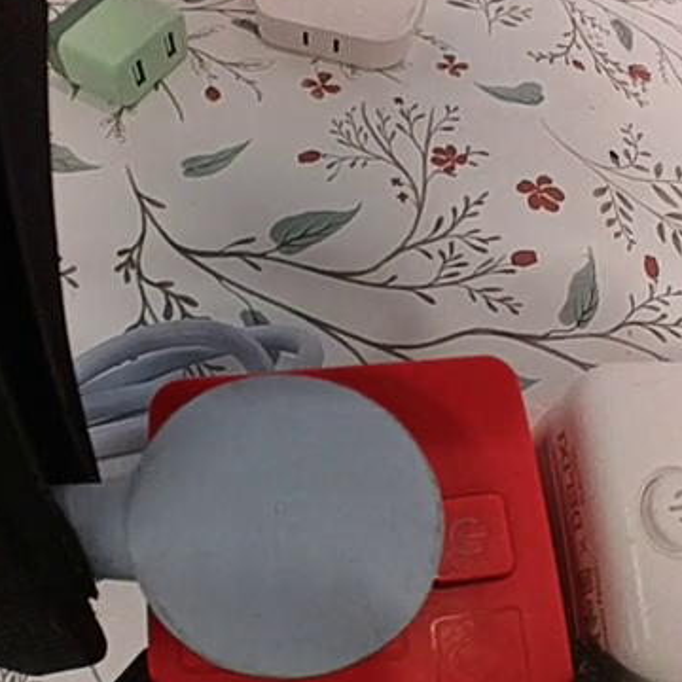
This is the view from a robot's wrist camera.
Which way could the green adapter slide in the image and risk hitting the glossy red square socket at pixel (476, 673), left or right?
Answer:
Right.
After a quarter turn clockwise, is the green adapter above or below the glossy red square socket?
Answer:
Above.
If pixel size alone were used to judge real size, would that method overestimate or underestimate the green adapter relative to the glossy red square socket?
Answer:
Underestimate.
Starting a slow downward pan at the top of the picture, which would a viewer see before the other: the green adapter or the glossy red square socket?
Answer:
The green adapter.
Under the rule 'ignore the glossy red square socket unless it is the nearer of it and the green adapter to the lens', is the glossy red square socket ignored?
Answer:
No.
